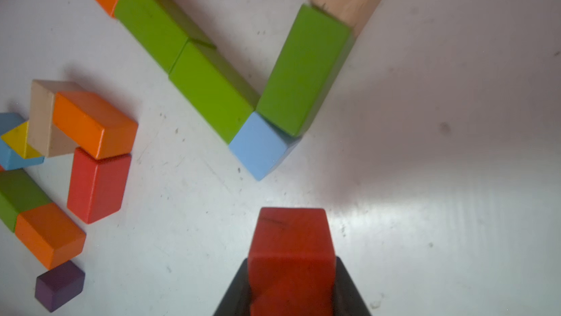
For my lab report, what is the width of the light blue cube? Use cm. 3.3 centimeters
